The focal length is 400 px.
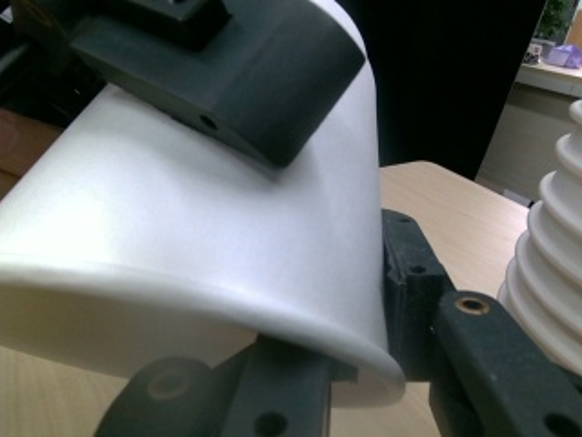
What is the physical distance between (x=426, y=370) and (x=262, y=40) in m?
0.072

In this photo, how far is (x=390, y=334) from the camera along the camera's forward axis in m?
0.078

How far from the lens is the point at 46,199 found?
0.065m

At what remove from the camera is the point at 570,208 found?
111 millimetres

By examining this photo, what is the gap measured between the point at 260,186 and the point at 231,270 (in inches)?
0.66

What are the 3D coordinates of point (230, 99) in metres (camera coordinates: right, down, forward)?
(-0.009, -0.018, 0.062)

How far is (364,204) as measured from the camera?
0.279 feet

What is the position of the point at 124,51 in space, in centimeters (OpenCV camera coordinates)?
(-2.8, -2.8, 7.0)

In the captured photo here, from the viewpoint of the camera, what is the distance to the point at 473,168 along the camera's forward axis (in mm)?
1323

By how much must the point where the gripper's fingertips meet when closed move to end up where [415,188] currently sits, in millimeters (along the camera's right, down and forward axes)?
(162, -50, 449)

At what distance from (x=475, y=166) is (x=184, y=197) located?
142.9cm

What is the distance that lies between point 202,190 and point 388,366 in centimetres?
4.4

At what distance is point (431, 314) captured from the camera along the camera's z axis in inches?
3.01

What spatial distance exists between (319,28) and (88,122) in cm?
4.7

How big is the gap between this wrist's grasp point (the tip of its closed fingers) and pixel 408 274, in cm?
3.6

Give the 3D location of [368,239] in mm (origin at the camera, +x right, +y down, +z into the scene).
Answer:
(16, 4, 82)

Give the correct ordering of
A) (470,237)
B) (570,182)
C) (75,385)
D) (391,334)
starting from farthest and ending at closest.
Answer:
1. (470,237)
2. (75,385)
3. (570,182)
4. (391,334)

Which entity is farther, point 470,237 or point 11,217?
point 470,237

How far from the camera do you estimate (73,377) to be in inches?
10.40

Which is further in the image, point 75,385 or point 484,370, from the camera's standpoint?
point 75,385

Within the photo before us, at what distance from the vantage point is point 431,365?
7.5cm

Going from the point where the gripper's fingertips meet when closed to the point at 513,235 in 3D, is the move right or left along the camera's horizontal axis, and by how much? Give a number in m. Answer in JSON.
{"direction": "right", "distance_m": 0.253}

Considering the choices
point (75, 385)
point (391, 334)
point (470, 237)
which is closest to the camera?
point (391, 334)

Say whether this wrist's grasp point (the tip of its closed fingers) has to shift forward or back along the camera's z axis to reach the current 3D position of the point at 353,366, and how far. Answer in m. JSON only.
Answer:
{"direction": "back", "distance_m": 0.043}

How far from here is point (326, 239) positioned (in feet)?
0.235

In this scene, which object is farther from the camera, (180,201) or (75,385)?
(75,385)
